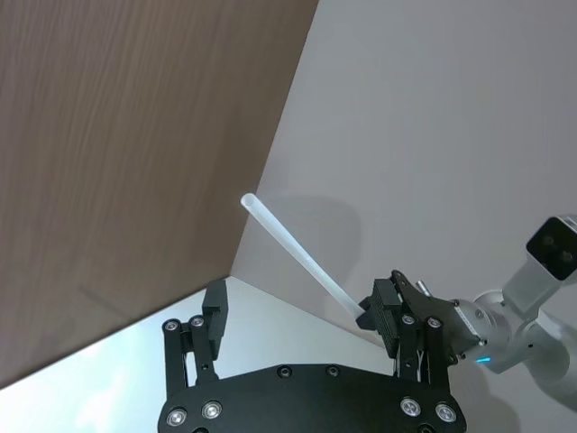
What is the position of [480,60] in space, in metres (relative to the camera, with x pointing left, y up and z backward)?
(-0.336, 0.274, -0.611)

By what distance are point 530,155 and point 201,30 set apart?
0.567m

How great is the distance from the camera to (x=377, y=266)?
2.432ft

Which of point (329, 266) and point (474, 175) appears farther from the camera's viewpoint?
point (329, 266)

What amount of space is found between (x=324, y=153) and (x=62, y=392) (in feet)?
1.924

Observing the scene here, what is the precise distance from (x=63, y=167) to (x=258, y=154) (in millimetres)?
445

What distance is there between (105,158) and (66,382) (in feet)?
0.884

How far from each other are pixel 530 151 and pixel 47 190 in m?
0.708

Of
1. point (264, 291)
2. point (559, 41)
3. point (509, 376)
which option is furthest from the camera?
point (264, 291)

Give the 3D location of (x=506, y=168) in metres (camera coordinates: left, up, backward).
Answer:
(-0.387, 0.089, -0.623)

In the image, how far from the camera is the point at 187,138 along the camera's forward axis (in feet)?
1.686

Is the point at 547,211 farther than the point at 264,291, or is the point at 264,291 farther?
the point at 264,291

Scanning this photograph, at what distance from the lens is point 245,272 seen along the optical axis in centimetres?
85.8

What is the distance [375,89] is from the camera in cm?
68.8

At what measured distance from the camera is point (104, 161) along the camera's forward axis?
1.279 ft

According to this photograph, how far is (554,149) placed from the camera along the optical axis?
23.24 inches

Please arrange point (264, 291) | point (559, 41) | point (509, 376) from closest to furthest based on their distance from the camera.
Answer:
1. point (559, 41)
2. point (509, 376)
3. point (264, 291)

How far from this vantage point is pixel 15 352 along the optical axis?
36.9 centimetres

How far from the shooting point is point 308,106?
29.30 inches

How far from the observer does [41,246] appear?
1.167 ft

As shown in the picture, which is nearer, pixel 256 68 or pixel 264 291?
pixel 256 68

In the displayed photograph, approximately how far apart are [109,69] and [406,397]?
1.265 ft

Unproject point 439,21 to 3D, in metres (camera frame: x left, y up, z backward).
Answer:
(-0.271, 0.351, -0.626)
